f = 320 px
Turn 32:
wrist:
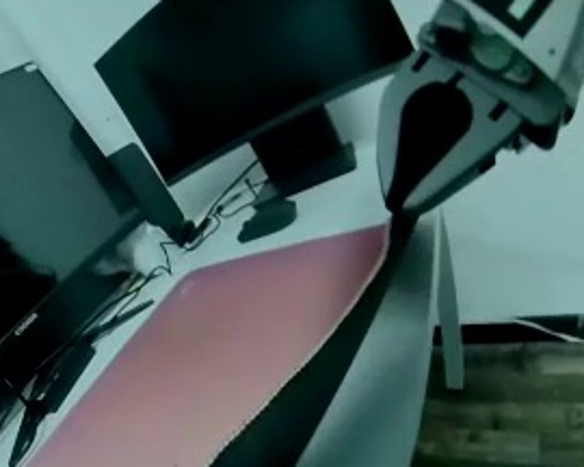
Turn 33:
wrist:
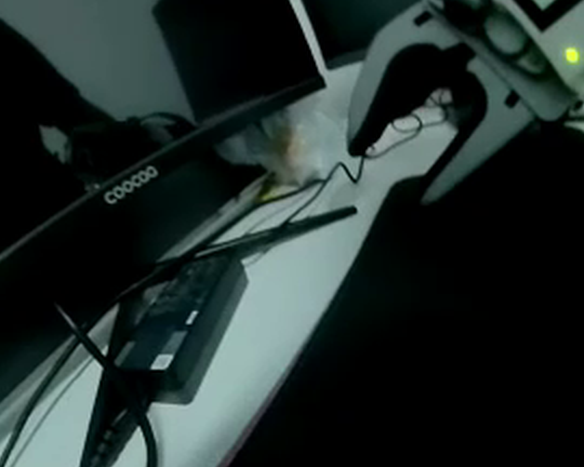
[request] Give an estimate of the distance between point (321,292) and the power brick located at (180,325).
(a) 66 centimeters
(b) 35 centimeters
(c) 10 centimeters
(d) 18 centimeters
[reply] (c)
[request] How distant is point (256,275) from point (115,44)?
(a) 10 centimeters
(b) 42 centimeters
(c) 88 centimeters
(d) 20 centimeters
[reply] (d)
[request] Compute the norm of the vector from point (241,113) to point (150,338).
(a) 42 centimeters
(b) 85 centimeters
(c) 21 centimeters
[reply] (c)
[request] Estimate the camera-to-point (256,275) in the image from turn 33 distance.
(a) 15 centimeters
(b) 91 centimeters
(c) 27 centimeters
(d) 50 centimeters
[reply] (c)
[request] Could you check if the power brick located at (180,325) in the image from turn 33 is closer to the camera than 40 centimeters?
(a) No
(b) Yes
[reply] (b)
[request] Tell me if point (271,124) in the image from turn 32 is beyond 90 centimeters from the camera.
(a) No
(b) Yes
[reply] (a)
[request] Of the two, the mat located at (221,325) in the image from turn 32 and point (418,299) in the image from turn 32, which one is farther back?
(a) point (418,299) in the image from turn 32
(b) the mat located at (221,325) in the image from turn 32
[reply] (b)
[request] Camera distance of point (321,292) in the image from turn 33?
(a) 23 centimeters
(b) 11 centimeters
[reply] (a)
